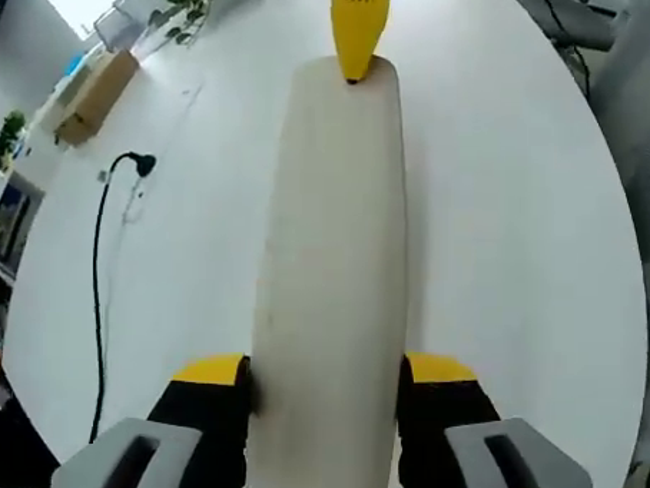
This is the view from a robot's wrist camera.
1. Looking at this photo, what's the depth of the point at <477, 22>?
31.7 cm.
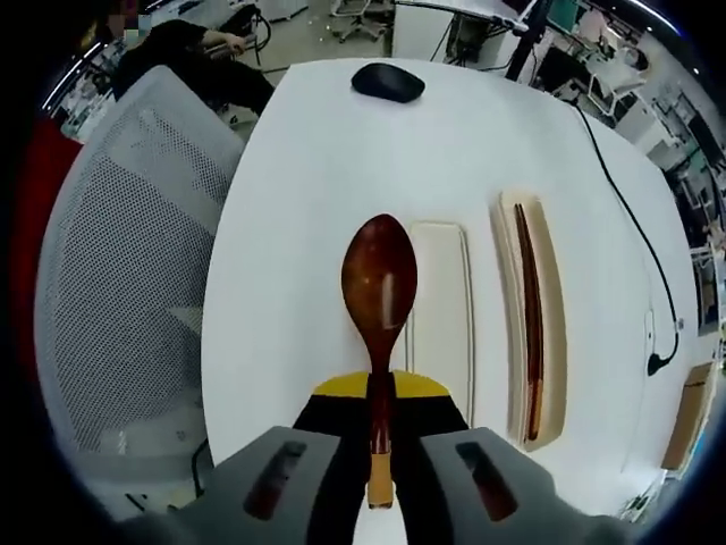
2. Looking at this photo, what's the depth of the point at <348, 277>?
12.9 cm.
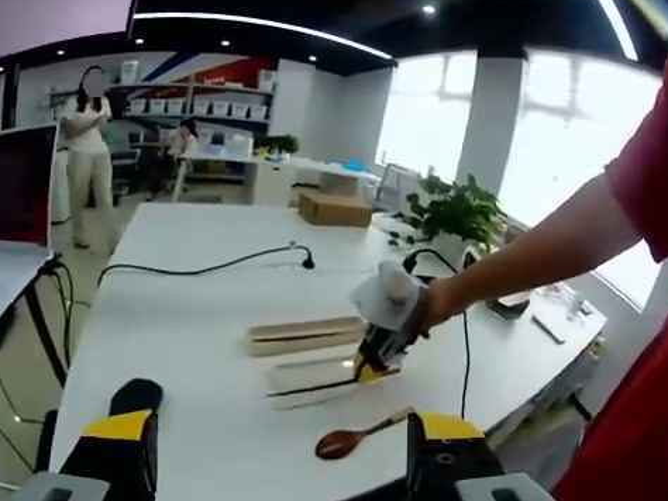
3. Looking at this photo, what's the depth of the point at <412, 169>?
375.6 cm.
